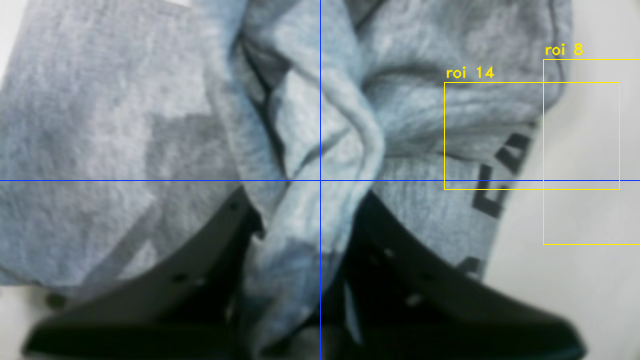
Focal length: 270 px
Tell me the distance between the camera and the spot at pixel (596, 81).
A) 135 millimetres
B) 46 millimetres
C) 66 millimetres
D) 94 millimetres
A)

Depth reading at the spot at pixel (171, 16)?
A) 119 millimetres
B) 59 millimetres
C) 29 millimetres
A)

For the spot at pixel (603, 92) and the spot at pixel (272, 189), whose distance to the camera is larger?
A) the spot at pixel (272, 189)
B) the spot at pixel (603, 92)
B)

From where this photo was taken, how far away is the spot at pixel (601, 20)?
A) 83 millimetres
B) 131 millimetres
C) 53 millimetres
B)

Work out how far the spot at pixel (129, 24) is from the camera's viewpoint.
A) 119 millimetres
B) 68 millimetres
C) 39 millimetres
A)

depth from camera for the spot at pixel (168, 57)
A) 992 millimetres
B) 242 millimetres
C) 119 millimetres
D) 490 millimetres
C)

